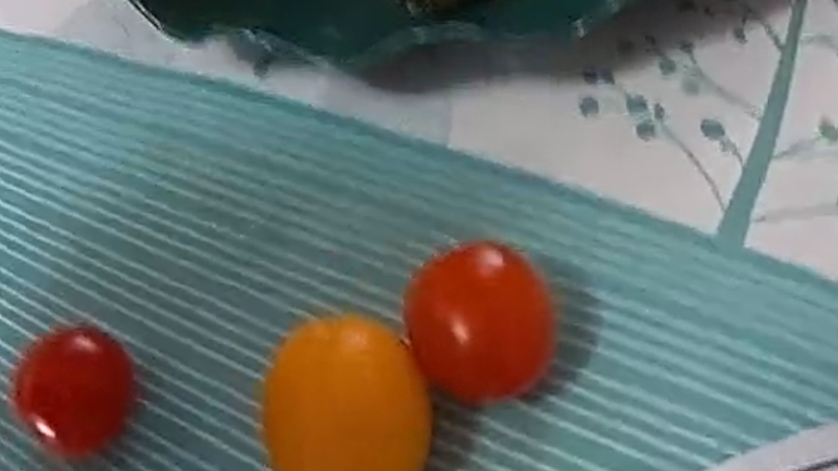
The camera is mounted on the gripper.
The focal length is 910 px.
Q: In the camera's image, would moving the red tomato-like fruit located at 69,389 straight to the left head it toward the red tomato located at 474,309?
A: no
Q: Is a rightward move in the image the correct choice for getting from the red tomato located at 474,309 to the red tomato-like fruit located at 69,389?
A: no
